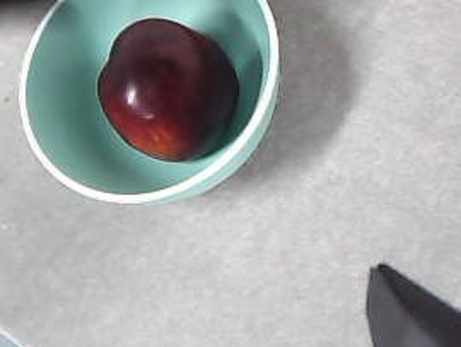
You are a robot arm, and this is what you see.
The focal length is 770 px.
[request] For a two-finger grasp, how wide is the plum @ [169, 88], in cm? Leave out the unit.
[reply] 6
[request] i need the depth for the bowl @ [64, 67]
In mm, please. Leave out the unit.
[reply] 379
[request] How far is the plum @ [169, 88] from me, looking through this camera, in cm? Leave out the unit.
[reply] 32
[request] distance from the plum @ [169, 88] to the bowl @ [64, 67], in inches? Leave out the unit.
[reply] 3
